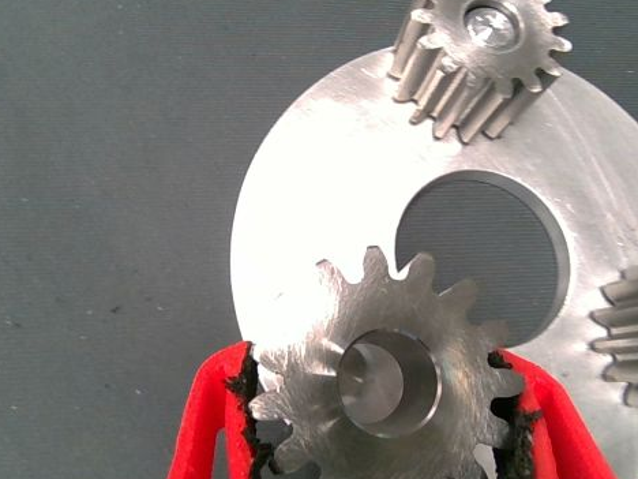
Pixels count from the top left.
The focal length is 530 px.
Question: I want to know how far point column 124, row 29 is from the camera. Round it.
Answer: 16 centimetres

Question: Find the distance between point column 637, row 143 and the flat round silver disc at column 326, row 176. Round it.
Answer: 10 centimetres

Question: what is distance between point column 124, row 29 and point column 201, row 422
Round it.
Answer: 13 centimetres

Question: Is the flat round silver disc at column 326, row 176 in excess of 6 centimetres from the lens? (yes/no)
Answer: Yes

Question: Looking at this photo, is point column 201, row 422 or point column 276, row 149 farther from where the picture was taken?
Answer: Point column 276, row 149

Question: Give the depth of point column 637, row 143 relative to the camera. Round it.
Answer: 16 centimetres

